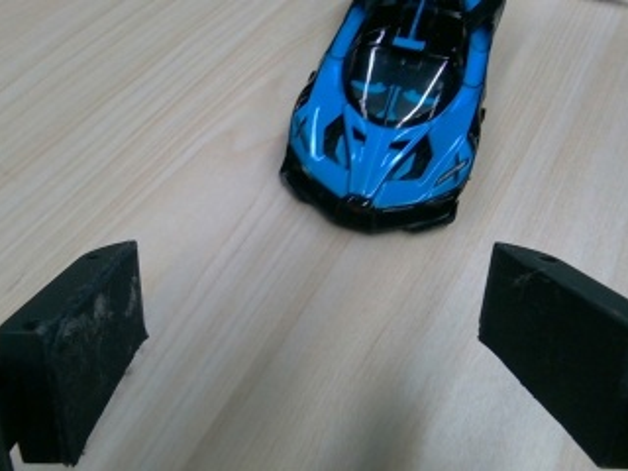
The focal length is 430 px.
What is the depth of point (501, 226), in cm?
15.8
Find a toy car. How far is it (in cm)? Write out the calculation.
Pixel: (389, 106)
Endpoints: (304, 91), (479, 124)
Size in the image = √((479 - 304)² + (124 - 91)²) = 178 px
True size ≈ 6.6 cm
Distance = focal length × true size / size in the image = 430 × 6.6 / 178 = 15.9 cm
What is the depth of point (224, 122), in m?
0.19
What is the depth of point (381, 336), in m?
0.14
